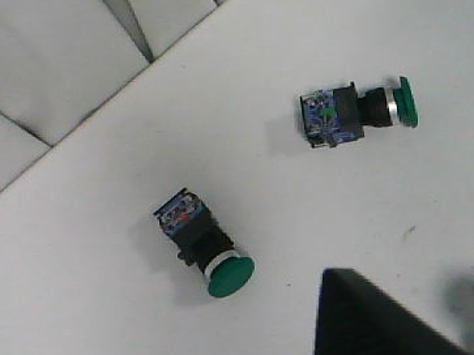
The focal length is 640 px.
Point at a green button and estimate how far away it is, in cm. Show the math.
Pixel: (235, 270)
Endpoints: (208, 292), (251, 260)
Apparent size = √((251 − 208)² + (292 − 260)²) = 54 px
True size ≈ 3.8 cm
Depth = focal length × true size / apparent size = 640 × 3.8 / 54 = 45.0 cm
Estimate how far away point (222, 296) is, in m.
0.457
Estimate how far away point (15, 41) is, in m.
0.432
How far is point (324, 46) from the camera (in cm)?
52.1
